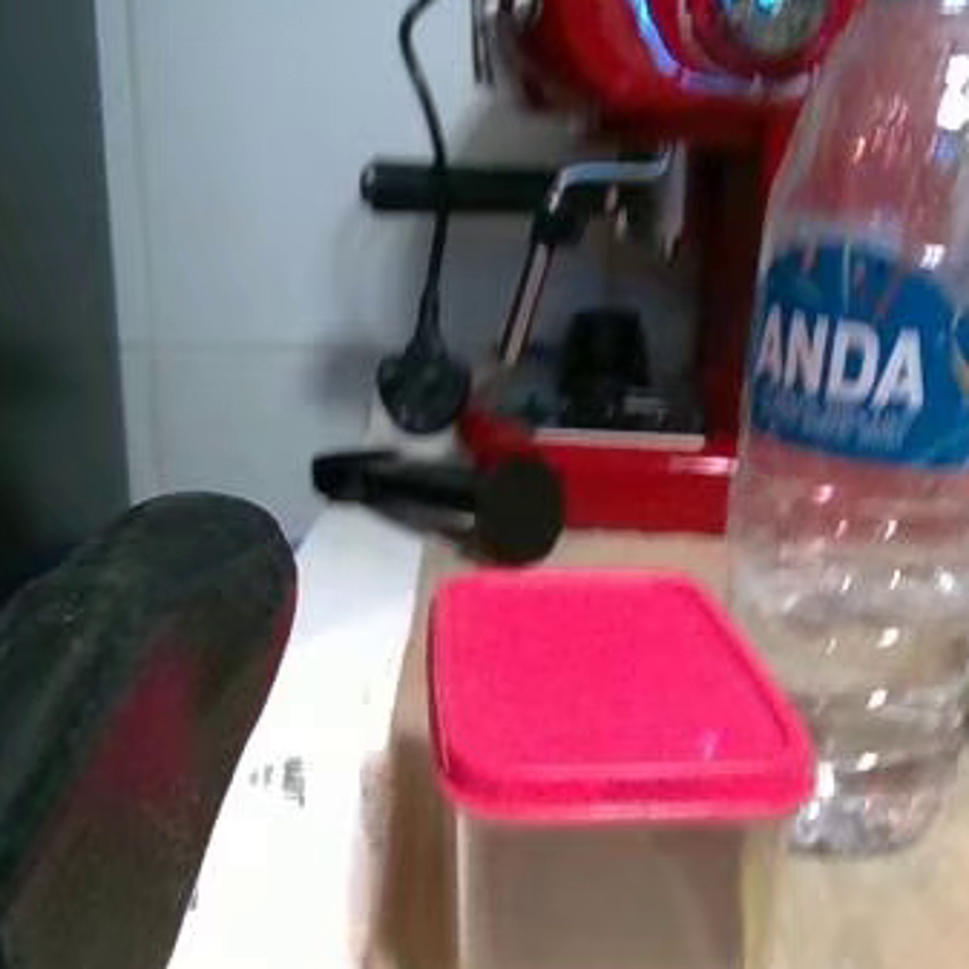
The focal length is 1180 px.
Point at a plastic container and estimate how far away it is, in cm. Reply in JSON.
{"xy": [622, 760], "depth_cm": 19.9}
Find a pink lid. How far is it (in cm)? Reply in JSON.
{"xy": [590, 694], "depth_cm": 21.9}
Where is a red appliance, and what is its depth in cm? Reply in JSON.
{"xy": [668, 4], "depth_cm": 46.3}
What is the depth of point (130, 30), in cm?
63.7
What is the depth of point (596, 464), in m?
0.501
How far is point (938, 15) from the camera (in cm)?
24.0
